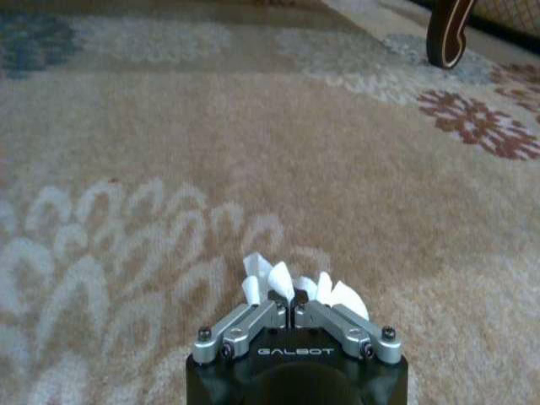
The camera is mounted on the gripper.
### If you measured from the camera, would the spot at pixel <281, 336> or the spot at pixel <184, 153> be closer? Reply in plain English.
The spot at pixel <281, 336>, it seems.

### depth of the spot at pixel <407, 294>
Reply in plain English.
I'd estimate 0.241 meters.

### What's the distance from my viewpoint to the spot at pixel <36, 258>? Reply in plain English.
Close to 0.219 meters.

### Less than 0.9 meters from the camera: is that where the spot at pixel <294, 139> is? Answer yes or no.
Yes.

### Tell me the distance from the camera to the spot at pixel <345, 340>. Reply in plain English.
I'd say 0.130 meters.

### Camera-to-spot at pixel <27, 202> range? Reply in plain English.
The depth is 0.254 meters.

